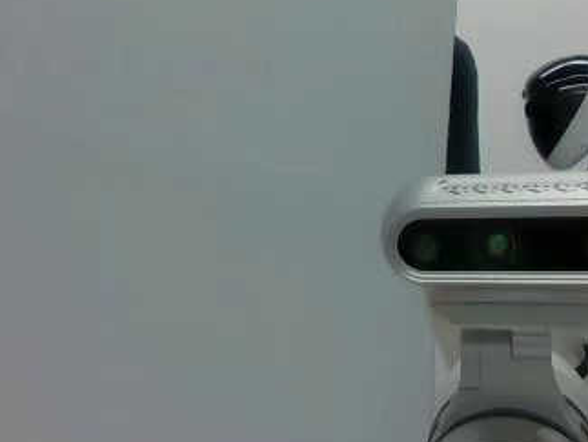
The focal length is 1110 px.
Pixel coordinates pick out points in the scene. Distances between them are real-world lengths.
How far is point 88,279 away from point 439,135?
0.305 m

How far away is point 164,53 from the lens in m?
0.891

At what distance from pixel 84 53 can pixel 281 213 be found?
8.12 inches

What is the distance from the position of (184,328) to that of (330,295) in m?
0.119

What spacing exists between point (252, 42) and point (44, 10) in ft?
0.563

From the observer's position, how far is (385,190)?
2.947 feet

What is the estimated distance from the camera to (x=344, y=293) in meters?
0.891

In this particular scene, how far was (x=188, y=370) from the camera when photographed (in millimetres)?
879

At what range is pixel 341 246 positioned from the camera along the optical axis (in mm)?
893

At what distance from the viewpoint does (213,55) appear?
2.931 feet

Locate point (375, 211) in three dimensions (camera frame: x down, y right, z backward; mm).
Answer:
(-7, 65, -897)

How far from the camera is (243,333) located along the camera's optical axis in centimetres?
88.4

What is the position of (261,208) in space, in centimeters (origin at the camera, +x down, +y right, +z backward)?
(-1.0, -2.6, -89.0)

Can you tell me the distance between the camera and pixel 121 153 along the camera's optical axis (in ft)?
2.903

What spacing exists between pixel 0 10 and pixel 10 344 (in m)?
0.271

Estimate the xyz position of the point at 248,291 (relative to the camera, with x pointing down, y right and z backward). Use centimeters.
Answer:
(5.7, -3.6, -88.6)

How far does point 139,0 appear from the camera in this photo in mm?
891

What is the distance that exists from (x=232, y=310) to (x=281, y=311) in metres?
0.039
